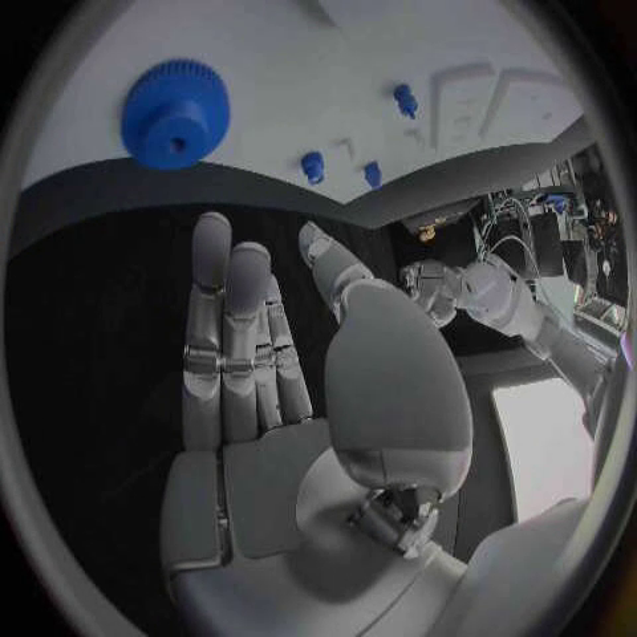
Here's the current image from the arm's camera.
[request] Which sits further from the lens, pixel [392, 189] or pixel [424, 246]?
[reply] Farther: pixel [424, 246]
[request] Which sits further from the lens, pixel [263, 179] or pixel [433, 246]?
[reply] Farther: pixel [433, 246]
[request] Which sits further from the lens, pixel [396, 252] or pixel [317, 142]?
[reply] Farther: pixel [396, 252]
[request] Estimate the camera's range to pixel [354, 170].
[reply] That's 7.5 inches.
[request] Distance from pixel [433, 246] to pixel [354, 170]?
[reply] Roughly 101.3 inches.
